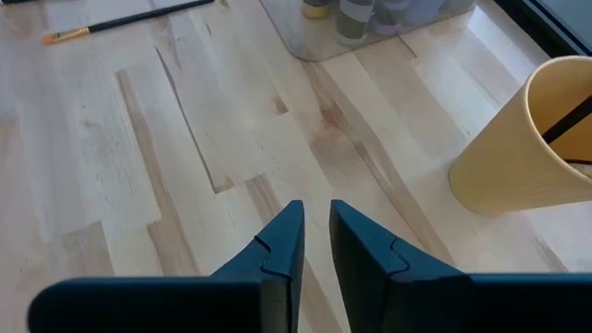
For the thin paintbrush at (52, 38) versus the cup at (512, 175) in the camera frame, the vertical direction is up.
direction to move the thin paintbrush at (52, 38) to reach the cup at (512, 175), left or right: right
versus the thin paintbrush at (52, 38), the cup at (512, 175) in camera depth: closer
